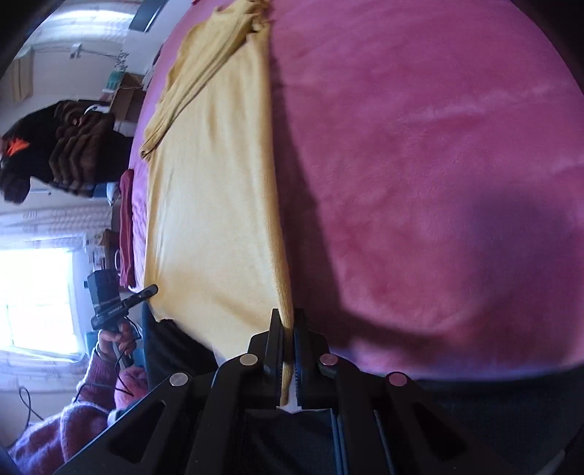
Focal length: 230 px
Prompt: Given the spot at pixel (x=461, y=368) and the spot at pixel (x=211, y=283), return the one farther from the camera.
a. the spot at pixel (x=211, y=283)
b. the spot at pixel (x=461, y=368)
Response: a.

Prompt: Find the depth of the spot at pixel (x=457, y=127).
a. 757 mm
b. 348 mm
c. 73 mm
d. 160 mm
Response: c.

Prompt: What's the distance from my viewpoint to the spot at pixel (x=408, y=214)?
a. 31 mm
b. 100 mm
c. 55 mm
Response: b.

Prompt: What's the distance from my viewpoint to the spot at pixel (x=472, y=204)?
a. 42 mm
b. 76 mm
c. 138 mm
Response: b.

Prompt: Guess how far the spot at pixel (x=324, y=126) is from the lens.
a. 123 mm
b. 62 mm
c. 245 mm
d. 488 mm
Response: a.

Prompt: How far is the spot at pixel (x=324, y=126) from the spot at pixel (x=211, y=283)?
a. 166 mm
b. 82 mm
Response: a.

